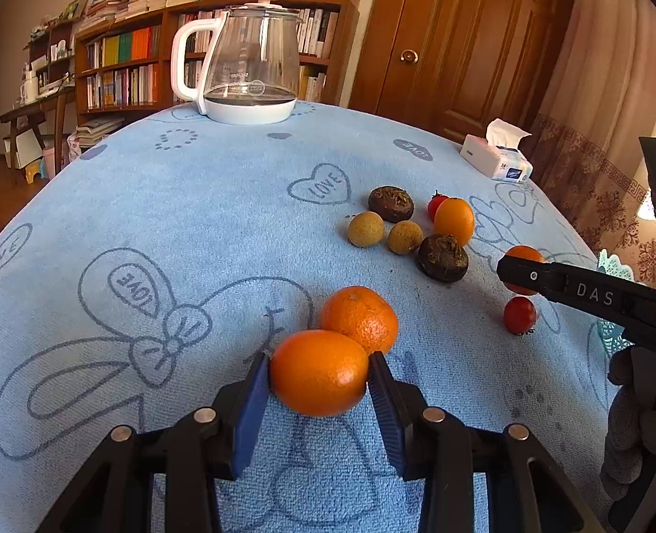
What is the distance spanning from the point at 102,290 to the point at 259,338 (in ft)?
0.333

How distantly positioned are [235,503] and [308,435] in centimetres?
4.4

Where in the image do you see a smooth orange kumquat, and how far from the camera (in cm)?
(319, 373), 10.1 cm

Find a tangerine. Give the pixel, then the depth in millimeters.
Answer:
(360, 319), 130 millimeters

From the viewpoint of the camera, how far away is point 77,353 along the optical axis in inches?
4.01

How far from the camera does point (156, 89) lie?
3.444ft

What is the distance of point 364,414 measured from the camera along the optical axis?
123 mm

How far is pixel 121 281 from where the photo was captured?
14.5cm

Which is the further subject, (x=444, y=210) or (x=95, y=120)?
(x=95, y=120)

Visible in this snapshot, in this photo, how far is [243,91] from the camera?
34.7 centimetres

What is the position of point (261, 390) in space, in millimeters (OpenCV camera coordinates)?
(-24, 44, 96)

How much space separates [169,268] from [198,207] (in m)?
0.069

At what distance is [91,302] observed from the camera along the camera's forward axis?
0.126m

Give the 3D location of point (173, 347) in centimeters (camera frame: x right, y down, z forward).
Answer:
(-7.6, 3.9, 12.5)

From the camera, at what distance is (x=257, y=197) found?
236 millimetres

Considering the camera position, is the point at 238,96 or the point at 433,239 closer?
the point at 433,239

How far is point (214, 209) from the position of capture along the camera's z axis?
0.700 ft

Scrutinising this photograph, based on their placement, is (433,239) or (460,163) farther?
(460,163)

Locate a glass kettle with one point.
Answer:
(247,63)

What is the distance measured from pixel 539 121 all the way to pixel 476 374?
1.177 metres
